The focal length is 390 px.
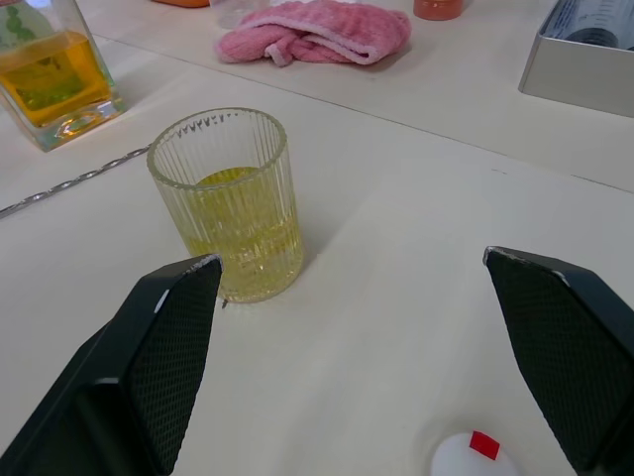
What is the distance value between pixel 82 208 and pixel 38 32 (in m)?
0.151

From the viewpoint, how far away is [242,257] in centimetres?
20.5

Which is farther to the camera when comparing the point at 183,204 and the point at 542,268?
the point at 183,204

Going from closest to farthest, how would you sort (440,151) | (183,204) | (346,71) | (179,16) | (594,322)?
(594,322), (183,204), (440,151), (346,71), (179,16)

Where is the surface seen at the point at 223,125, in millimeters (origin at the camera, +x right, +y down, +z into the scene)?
(-52, -60, 217)

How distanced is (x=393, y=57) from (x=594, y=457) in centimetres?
44.7

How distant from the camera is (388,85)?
1.312 ft

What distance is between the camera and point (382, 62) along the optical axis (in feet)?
1.424

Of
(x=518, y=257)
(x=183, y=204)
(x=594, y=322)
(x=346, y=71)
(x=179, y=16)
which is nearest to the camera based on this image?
(x=594, y=322)

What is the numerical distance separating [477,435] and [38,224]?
0.321m

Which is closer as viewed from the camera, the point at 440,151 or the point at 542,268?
the point at 542,268

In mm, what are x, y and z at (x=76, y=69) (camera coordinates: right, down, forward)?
(-215, -147, 347)

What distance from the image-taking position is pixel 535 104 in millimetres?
364

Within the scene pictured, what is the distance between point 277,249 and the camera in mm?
217

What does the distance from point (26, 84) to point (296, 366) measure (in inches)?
12.82

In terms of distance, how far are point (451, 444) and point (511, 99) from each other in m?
0.323

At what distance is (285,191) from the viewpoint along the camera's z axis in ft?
0.659

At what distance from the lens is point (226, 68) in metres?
0.447

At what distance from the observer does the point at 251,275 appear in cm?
21.8

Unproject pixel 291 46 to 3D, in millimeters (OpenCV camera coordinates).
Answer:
(-28, -211, 437)

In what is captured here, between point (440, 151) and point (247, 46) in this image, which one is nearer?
point (440, 151)

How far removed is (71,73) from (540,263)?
40.3 cm

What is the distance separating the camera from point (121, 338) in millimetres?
61
